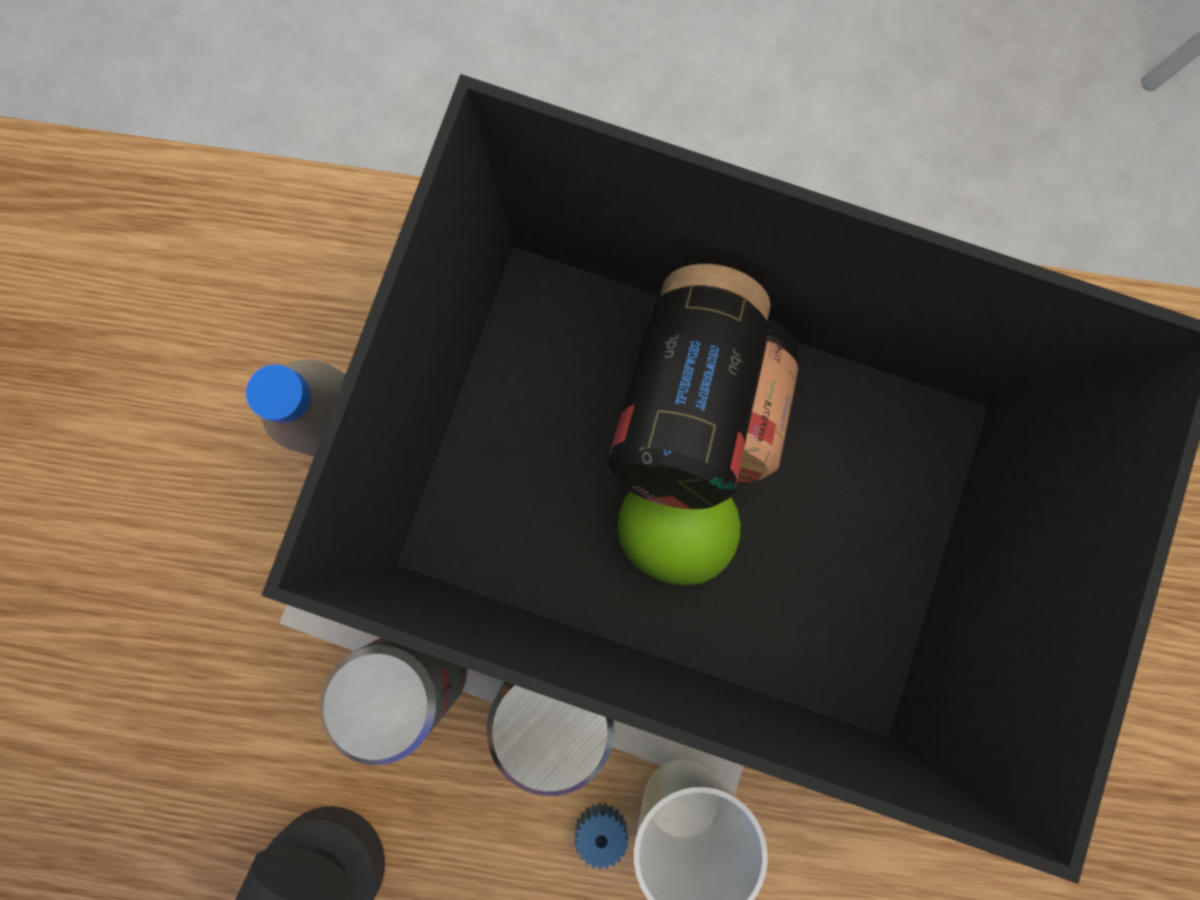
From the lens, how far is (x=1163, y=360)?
404mm

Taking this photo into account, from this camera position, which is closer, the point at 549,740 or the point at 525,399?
the point at 549,740

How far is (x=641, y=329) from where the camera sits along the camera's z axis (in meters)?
0.593

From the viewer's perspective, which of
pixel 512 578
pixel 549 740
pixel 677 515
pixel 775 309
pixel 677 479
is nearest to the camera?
pixel 677 479

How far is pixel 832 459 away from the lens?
1.916ft

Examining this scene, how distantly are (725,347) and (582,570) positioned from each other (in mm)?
215

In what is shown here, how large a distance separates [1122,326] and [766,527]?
258mm

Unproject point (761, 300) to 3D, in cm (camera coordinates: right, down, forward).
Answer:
(9.3, -8.6, 46.3)

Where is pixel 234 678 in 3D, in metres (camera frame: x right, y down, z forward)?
(-0.260, 0.163, 0.571)

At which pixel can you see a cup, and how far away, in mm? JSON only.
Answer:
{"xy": [697, 838], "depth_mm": 552}

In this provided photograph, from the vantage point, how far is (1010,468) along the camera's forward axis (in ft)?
1.716

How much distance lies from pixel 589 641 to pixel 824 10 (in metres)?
1.164

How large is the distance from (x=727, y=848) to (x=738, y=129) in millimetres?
1060

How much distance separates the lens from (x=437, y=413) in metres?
0.541

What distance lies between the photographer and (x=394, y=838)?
1.841ft

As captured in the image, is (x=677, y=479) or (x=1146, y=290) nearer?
(x=677, y=479)

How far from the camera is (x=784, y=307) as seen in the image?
1.734 feet

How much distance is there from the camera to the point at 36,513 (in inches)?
22.89
